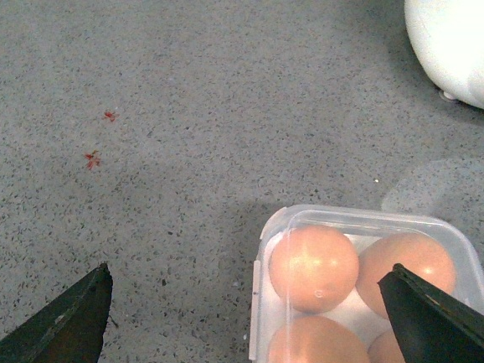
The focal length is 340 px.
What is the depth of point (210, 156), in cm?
25.1
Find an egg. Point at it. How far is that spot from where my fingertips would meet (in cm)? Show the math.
Where the fingertips would meet: pixel (244, 276), depth ~ 10.2 cm
Egg: pixel (313, 260), depth ~ 14.5 cm
Ahead = object depth - fingertip depth = 14.5 - 10.2 = 4.3 cm
Right of the fingertips ~ 3.4 cm
Down from the fingertips ~ 0.2 cm
Total distance = sqrt(ahead**2 + right**2 + down**2) = sqrt(4.3**2 + 3.4**2 + 0.2**2) = 5.5 cm
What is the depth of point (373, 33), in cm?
36.1
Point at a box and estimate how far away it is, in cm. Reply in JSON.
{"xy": [287, 220], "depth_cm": 15.7}
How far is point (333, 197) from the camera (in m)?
0.235
